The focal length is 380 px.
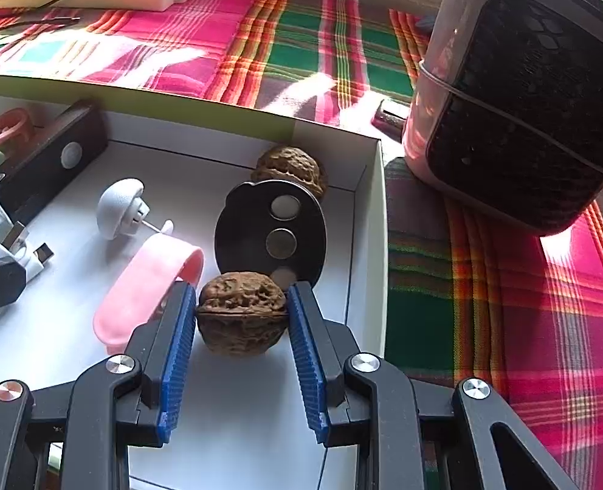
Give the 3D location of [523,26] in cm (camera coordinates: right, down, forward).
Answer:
(9.3, -8.0, 11.1)

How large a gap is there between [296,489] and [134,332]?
0.246 feet

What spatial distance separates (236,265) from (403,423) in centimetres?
8.4

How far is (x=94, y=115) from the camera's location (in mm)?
146

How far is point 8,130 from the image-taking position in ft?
0.451

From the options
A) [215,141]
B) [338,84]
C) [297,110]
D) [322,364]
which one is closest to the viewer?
[322,364]

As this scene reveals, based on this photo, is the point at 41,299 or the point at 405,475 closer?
the point at 405,475

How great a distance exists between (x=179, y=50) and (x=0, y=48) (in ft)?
0.555

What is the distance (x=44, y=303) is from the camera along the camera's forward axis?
120mm

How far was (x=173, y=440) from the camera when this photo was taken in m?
0.108

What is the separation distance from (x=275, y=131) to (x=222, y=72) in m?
0.101

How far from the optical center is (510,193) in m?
0.166

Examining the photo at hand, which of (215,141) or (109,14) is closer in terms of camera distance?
(215,141)

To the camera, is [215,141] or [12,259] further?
[215,141]

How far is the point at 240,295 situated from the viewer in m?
0.114

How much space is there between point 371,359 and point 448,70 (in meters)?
0.125

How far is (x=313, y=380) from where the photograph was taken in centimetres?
8.6

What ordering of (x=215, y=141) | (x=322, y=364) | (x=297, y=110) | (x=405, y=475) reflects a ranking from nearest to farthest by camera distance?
(x=405, y=475)
(x=322, y=364)
(x=215, y=141)
(x=297, y=110)

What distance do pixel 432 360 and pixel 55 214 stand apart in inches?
6.87

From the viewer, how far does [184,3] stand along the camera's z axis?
0.939 ft

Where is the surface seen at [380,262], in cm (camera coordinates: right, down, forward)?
(2.7, 0.6, 12.5)

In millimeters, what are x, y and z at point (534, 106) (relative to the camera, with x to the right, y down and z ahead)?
(104, -54, 131)

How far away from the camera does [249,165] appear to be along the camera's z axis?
0.172 metres
